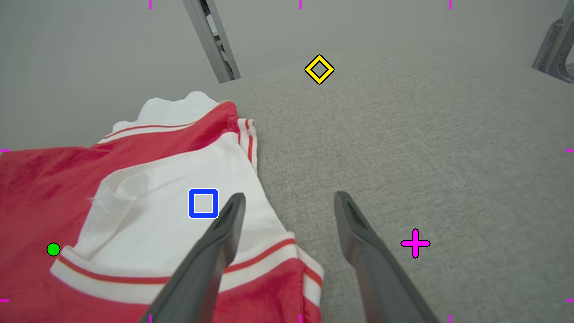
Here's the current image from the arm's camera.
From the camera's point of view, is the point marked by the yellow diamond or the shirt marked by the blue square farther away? The point marked by the yellow diamond.
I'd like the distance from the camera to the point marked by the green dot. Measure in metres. 0.150 metres.
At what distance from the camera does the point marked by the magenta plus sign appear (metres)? 0.119 metres.
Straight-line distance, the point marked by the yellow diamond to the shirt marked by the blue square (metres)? 0.250 metres.
